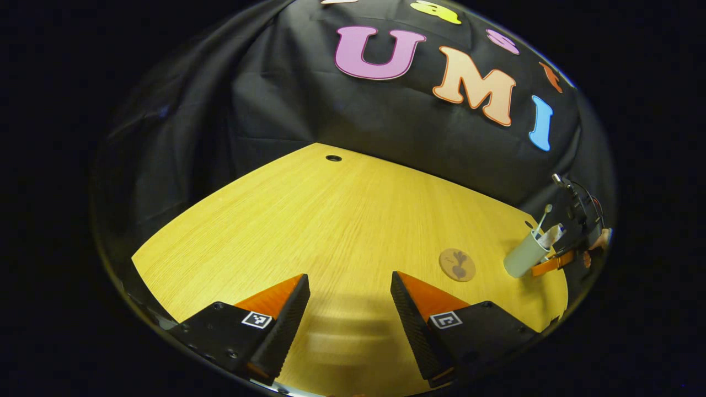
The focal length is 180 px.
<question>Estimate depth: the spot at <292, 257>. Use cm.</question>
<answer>Approx. 22.2 cm</answer>
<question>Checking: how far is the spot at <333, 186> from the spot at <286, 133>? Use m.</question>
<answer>Approx. 0.361 m</answer>
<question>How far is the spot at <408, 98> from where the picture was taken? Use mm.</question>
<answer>Approx. 470 mm</answer>
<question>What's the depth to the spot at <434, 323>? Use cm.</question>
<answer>Approx. 6.2 cm</answer>
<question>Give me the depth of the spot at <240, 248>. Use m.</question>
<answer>Approx. 0.208 m</answer>
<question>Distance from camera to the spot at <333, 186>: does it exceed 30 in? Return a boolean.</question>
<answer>False</answer>
